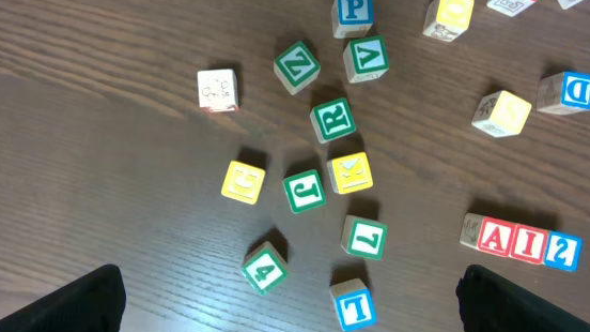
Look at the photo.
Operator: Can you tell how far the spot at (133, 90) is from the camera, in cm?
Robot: 31.5 centimetres.
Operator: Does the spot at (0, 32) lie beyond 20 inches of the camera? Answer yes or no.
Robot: No.
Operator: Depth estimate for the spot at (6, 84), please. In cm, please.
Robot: 30.9 centimetres.
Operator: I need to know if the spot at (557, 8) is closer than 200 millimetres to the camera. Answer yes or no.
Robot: No.
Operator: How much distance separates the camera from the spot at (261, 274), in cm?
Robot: 28.8 centimetres.
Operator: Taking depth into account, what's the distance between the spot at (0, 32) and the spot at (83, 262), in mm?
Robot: 224 millimetres.
